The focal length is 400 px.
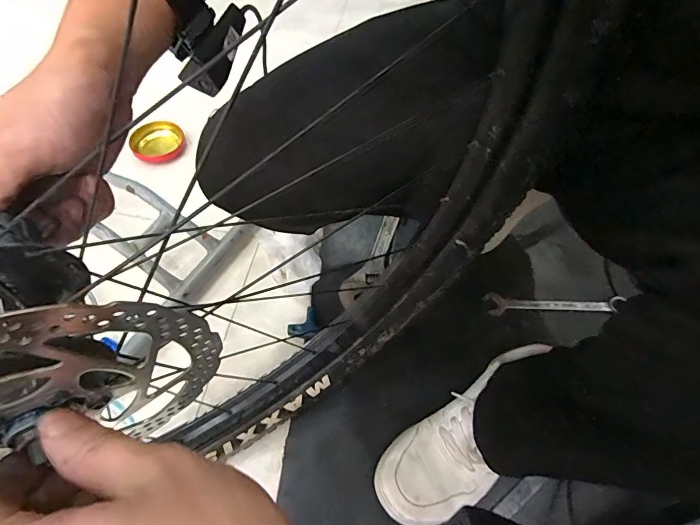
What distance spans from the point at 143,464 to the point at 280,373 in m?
0.332

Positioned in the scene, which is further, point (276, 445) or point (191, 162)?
point (191, 162)

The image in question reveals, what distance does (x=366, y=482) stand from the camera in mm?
494

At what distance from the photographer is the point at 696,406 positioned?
32.5cm

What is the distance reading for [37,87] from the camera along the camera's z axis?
0.221 meters

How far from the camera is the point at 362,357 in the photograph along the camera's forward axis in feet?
1.552

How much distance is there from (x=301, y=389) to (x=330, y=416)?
95mm

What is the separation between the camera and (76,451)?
0.150m

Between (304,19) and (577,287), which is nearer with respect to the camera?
(577,287)

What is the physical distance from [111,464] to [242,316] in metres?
0.466

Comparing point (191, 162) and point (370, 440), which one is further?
point (191, 162)

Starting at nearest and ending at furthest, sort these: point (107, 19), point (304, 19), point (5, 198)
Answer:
point (5, 198)
point (107, 19)
point (304, 19)

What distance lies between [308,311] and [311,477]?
220mm

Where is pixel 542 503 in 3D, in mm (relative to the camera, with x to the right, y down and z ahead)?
(230, 287, 480)

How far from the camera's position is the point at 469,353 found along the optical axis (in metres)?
0.582

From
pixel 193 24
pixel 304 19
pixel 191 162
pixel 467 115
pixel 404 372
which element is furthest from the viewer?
pixel 304 19

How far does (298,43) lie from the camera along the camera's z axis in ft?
3.608

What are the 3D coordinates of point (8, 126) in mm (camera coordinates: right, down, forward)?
(-177, -71, 209)

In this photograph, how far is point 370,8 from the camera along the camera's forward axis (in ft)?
3.638

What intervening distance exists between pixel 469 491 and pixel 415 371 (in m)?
0.170

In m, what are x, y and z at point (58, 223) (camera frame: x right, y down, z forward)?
(-0.177, -0.024, 0.245)

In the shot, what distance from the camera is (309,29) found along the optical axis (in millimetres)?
1103

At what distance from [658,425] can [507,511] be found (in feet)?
0.738
